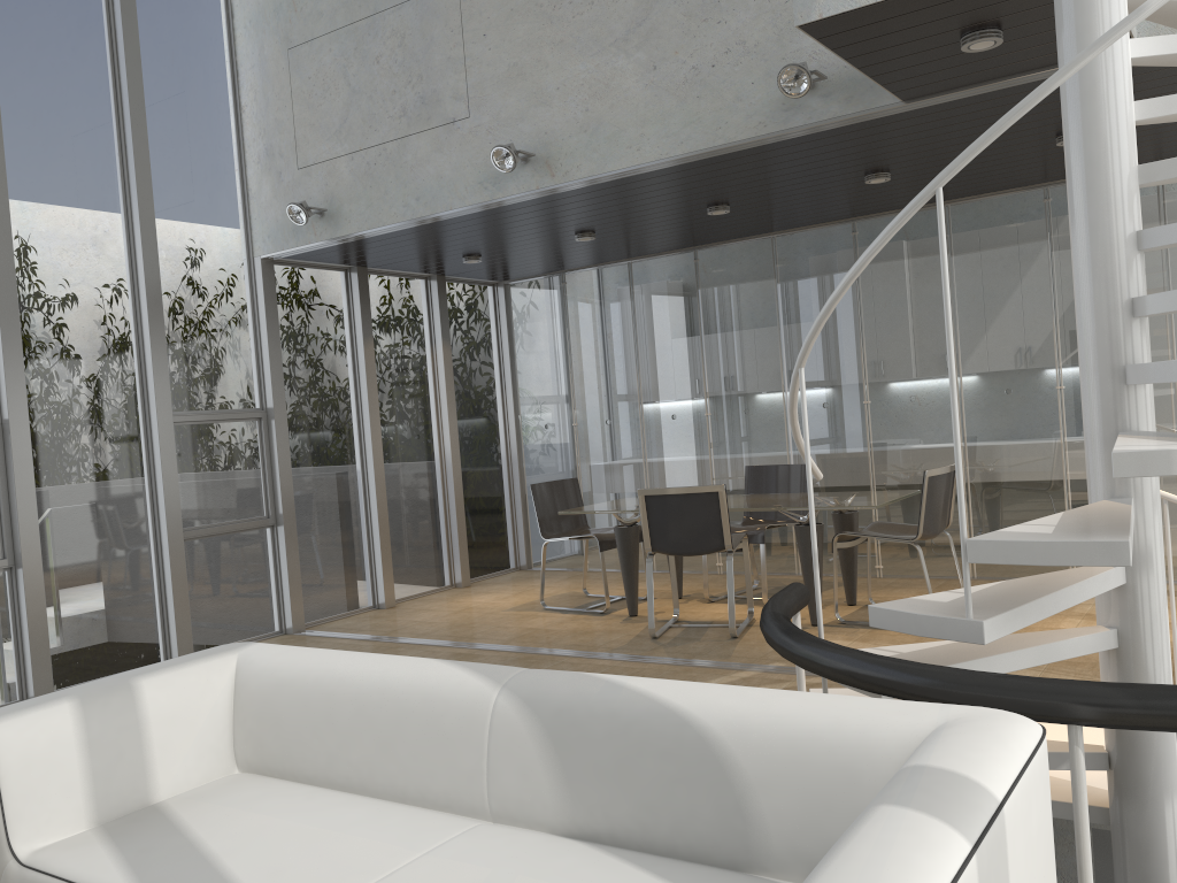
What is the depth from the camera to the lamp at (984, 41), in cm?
386.5
